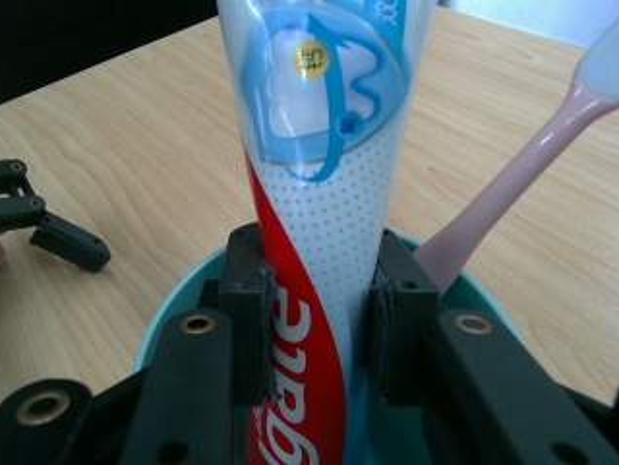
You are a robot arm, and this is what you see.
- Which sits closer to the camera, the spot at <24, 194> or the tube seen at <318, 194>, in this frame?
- The tube seen at <318, 194> is in front.
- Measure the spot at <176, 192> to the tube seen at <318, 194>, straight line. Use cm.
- That's roughly 22.5 cm.
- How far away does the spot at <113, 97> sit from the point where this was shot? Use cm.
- Maybe 35.7 cm.
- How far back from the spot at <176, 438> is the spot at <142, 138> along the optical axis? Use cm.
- Around 27.0 cm, I think.
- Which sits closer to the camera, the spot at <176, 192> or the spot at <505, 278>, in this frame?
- That's the spot at <505, 278>.
